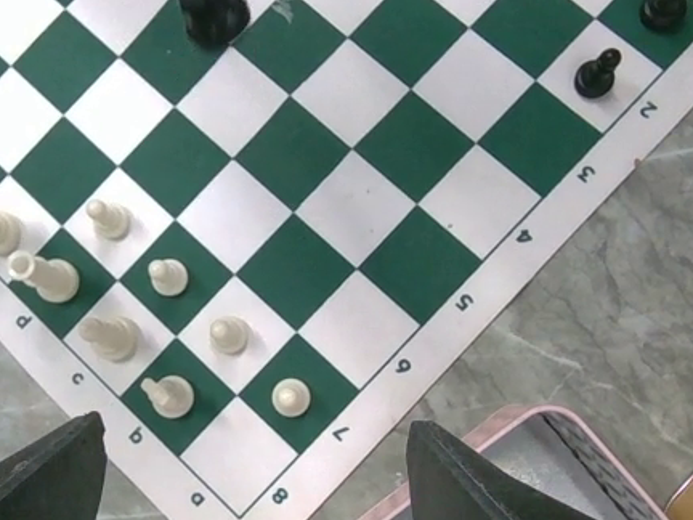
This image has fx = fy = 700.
Between saying the black pawn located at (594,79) is on the photo's right and saying it is on the photo's left, which is accurate, the second or the first?
The first
Compared with panning right, does panning the camera left carry more or less chance of the black pawn blocking the middle of the view?
Less
